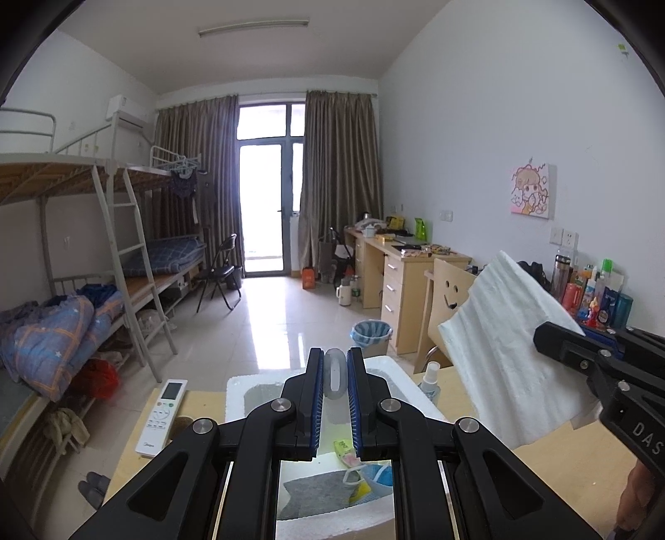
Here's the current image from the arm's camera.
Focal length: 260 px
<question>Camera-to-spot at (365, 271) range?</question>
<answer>249 centimetres</answer>
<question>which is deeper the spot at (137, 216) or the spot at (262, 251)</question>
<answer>the spot at (262, 251)</answer>
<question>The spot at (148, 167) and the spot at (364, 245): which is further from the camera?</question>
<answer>the spot at (364, 245)</answer>
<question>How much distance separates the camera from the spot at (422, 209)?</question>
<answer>235 centimetres</answer>
